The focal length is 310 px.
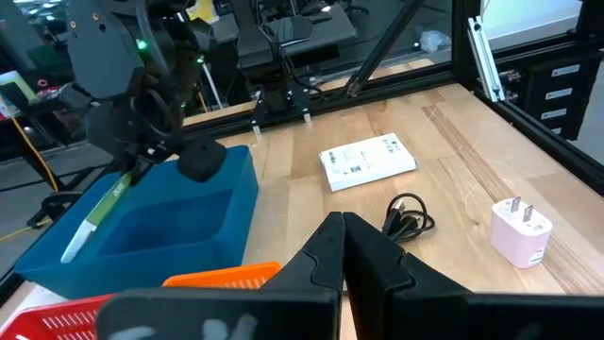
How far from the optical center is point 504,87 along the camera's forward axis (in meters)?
0.601

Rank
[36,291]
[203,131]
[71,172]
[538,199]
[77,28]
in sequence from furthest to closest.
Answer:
[71,172], [203,131], [36,291], [538,199], [77,28]

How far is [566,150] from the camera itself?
1.189 ft

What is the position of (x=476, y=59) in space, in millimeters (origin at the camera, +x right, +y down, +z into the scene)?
(296, -197, 524)

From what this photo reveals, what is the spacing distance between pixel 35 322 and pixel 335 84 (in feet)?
1.975

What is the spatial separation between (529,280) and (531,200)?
0.104 meters

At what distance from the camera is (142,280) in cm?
34.0

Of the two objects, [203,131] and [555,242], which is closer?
[555,242]

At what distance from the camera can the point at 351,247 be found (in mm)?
83

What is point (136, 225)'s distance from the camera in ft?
1.526

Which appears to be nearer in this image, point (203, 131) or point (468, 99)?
point (468, 99)

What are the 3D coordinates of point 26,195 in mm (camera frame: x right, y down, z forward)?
(-2565, 210, 2790)

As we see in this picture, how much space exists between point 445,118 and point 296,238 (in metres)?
0.322

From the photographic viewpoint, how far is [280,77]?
23.28 inches

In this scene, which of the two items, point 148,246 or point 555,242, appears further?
point 148,246

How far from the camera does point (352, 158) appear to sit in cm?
43.9

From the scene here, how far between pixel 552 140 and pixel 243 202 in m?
0.400

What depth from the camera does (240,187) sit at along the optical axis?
37.2 centimetres

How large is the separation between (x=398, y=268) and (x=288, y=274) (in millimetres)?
23

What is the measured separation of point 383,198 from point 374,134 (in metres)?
0.164

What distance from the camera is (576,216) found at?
292 mm

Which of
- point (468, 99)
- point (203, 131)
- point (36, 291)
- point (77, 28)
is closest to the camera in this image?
point (77, 28)

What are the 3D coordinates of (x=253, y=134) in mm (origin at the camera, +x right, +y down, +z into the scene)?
(-105, -79, 628)
